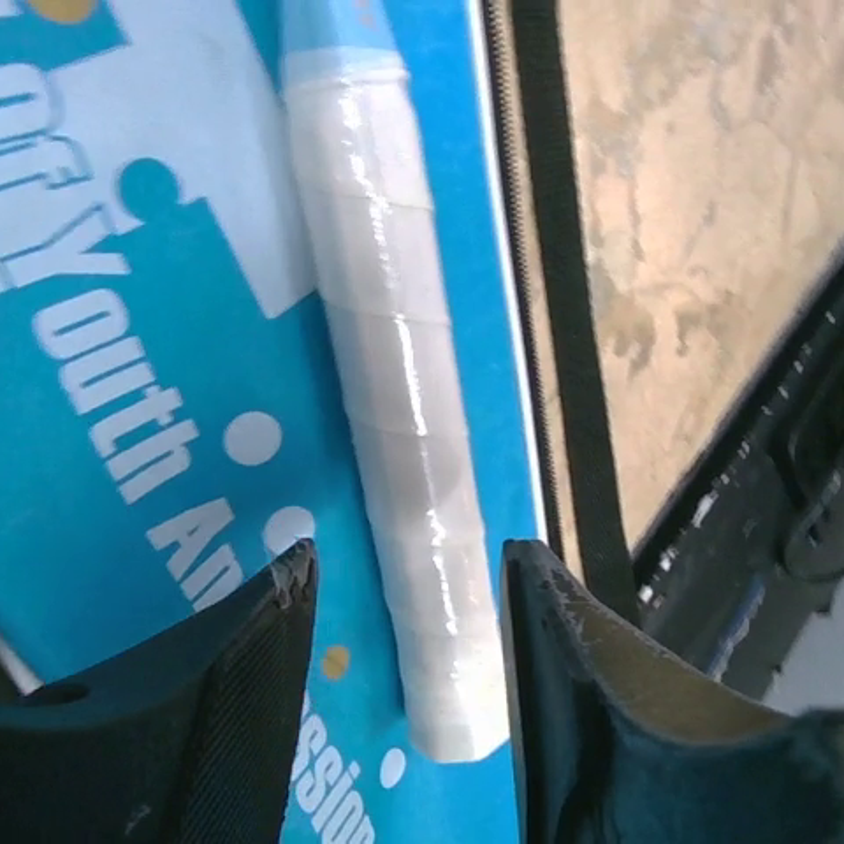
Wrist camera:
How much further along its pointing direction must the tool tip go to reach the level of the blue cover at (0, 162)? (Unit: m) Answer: about 0.032 m
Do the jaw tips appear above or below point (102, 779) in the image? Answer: above
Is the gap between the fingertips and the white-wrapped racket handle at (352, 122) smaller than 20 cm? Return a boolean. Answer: true
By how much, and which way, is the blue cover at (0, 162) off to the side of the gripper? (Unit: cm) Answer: left by 6.8 cm
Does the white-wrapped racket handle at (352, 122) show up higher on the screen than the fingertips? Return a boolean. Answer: true
